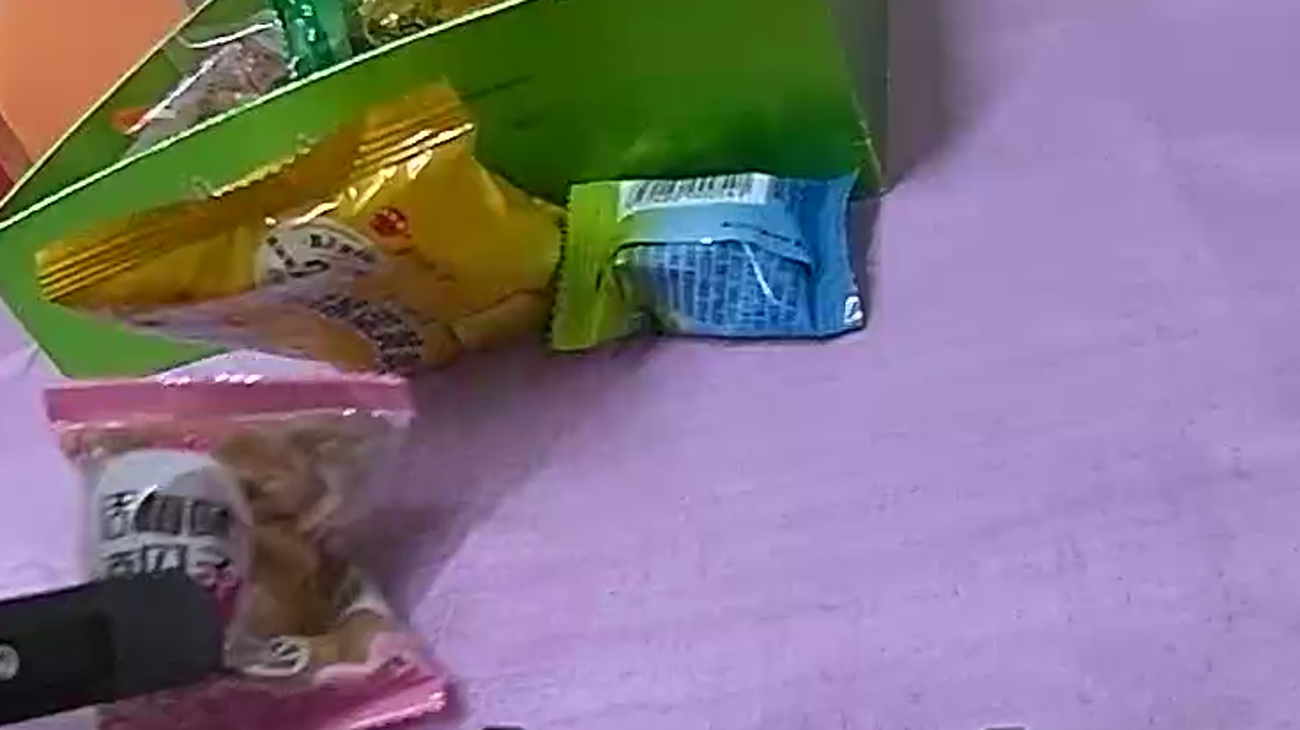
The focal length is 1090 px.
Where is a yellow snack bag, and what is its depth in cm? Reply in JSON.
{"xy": [338, 257], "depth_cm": 17.4}
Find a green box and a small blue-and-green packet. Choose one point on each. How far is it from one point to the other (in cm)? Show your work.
Green box: pixel (621, 62), depth ≈ 21.9 cm
Small blue-and-green packet: pixel (710, 257), depth ≈ 21.1 cm
Gap across the image ≈ 4.9 cm
Depth gap = 21.9 - 21.1 = 0.8 cm
Distance = sqrt(gap across the image^2 + depth gap^2) = sqrt(4.9^2 + 0.8^2) = 5.0 cm
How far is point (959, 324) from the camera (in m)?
0.201
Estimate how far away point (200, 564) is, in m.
0.167
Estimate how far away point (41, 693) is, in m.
0.134
